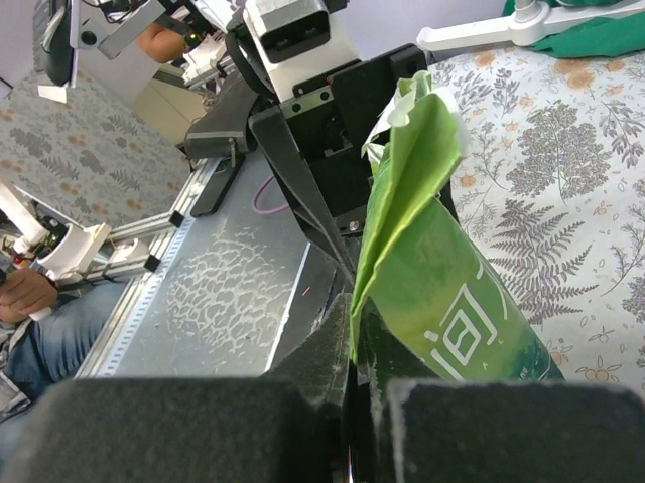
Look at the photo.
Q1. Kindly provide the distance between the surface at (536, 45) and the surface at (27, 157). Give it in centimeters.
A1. It's about 202.5 cm.

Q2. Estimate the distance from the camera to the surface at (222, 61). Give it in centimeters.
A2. Somewhere near 140.8 cm.

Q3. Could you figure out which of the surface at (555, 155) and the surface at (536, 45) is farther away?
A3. The surface at (536, 45) is deeper.

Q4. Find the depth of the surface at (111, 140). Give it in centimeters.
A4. The surface at (111, 140) sits about 224.0 cm away.

